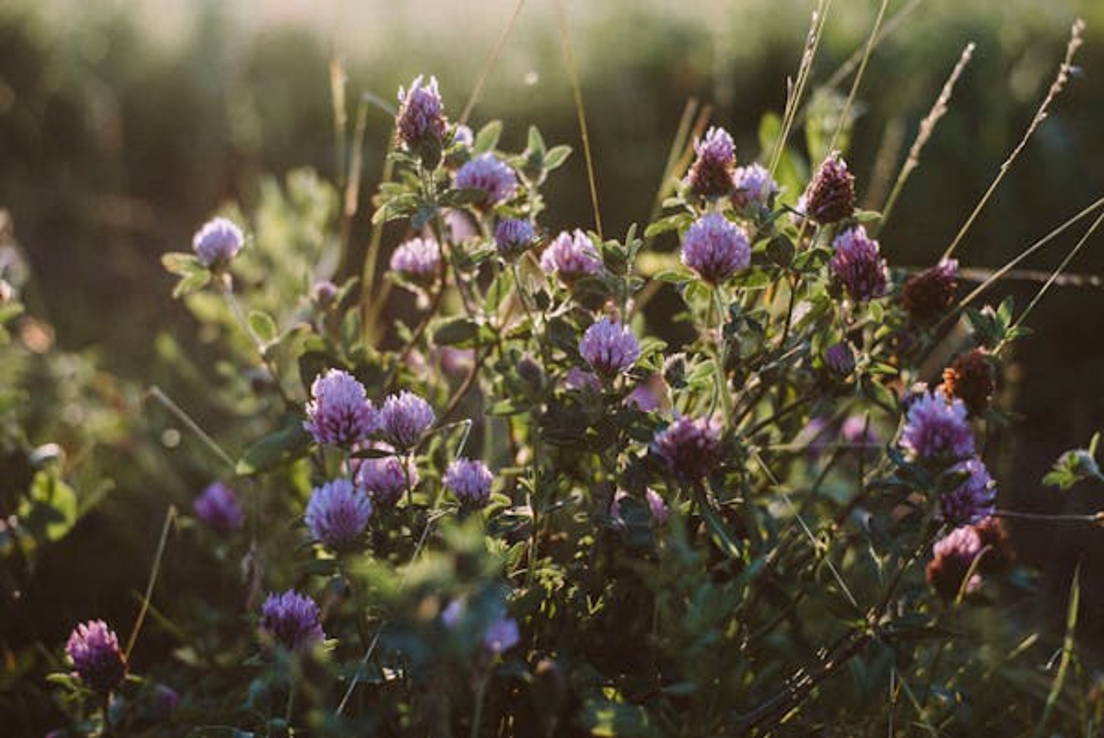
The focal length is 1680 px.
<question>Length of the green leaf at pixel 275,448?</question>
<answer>That's around 30 mm.</answer>
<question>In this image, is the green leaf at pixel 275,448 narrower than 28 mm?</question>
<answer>Yes</answer>
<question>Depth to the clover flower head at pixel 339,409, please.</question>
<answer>About 553 mm from the camera.</answer>
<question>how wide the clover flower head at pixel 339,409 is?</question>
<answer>Around 25 mm across.</answer>
